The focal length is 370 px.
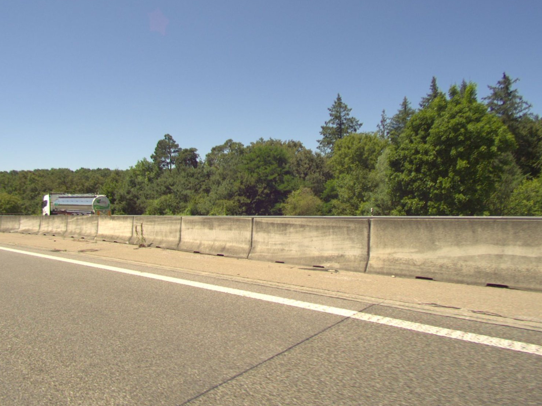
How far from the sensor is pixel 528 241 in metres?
6.52

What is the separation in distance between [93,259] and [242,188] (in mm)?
35004

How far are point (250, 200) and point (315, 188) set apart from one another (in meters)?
12.2

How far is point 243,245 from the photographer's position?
1058cm

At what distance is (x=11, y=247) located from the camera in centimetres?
1560

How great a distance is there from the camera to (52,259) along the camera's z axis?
444 inches

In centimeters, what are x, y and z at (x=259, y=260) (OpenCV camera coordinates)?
(-34, 152, 998)

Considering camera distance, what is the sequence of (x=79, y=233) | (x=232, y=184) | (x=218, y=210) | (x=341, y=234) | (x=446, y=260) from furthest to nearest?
(x=232, y=184) > (x=218, y=210) > (x=79, y=233) > (x=341, y=234) > (x=446, y=260)

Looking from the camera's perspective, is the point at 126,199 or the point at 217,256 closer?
the point at 217,256

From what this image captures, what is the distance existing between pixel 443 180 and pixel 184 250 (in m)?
21.6

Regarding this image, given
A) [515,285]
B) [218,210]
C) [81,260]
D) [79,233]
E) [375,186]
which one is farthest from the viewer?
[218,210]

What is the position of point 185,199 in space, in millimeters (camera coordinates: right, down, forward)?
(-12860, -537, 54303)

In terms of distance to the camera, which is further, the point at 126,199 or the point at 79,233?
the point at 126,199

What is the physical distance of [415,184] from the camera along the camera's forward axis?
1143 inches

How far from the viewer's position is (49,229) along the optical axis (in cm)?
2061

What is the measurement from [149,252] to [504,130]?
24.2 metres

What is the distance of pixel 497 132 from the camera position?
2685 centimetres

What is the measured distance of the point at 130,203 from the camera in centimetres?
5954

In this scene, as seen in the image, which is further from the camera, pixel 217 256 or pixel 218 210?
pixel 218 210

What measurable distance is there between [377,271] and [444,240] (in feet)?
4.66

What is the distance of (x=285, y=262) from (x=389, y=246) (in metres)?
2.64

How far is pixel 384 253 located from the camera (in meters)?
7.90

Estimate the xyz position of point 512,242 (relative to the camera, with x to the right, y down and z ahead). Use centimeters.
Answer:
(414, 66, 665)
